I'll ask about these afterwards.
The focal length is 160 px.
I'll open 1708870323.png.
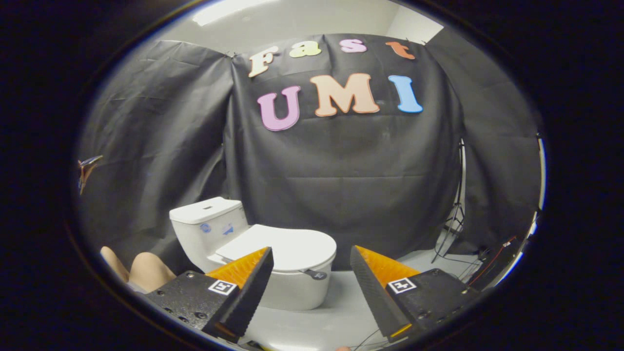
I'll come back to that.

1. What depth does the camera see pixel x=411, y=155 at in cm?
52.4 centimeters
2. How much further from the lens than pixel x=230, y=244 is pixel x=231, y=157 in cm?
25.9 centimeters
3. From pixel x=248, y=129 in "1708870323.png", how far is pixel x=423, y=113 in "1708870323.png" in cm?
76.3 centimeters
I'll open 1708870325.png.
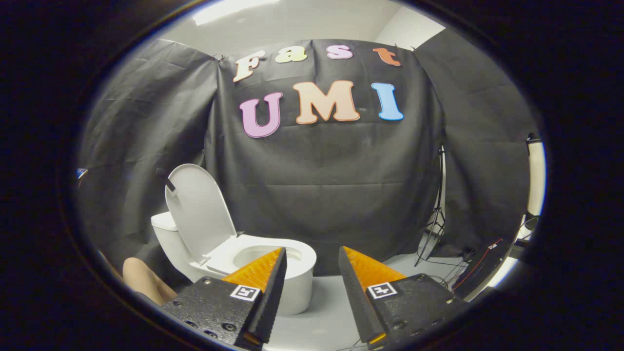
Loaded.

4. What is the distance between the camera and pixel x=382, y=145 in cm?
56.8 centimeters
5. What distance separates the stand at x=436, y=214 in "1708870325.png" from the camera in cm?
62.7 centimeters
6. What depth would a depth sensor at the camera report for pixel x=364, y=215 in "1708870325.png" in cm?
61.1 centimeters
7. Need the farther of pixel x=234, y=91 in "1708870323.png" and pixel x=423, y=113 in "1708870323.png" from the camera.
Pixel x=234, y=91 in "1708870323.png"
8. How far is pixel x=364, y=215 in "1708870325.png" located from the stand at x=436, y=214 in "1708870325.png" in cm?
41.9 centimeters
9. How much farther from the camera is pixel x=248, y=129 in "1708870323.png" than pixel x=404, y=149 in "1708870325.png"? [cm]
9.4 centimeters
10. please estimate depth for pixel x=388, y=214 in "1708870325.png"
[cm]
60.6 centimeters
